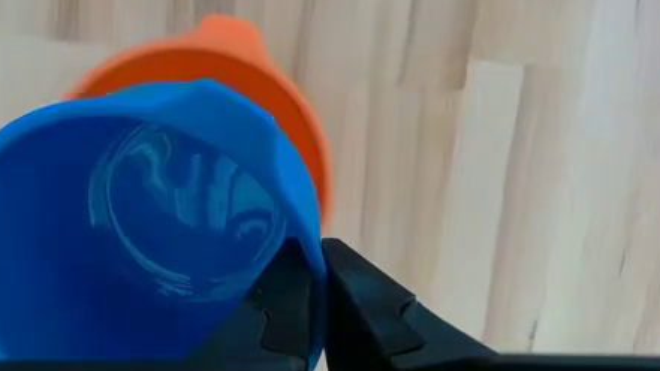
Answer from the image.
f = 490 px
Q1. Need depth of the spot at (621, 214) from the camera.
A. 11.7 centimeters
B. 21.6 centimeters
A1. B

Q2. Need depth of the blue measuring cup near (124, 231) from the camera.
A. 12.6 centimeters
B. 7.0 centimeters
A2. A

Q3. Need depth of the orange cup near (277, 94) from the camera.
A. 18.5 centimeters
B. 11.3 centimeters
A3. A

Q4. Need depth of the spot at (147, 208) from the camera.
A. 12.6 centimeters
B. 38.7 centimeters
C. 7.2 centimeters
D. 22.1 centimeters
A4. A

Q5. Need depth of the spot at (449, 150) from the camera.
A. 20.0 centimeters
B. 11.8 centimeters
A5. A

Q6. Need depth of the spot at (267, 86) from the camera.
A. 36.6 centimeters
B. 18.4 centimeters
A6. B

